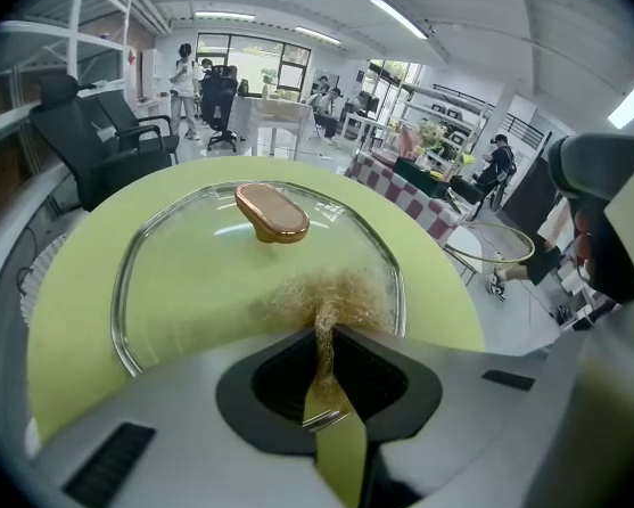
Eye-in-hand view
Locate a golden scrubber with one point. x=335, y=293
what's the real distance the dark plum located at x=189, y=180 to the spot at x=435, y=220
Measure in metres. can't see any dark plum
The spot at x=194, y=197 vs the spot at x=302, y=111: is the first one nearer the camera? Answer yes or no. yes
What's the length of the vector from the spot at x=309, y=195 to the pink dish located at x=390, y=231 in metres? pink dish not found
